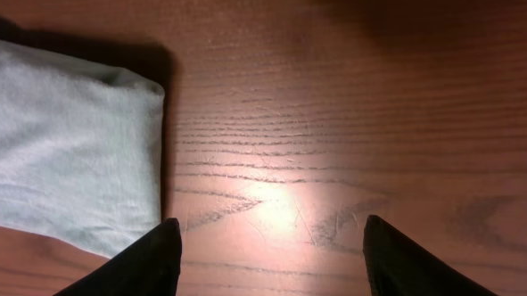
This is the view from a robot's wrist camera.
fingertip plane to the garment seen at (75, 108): 87 mm
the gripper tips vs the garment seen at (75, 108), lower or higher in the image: lower
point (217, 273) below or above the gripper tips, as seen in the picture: below
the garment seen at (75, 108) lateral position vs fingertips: 115 mm left
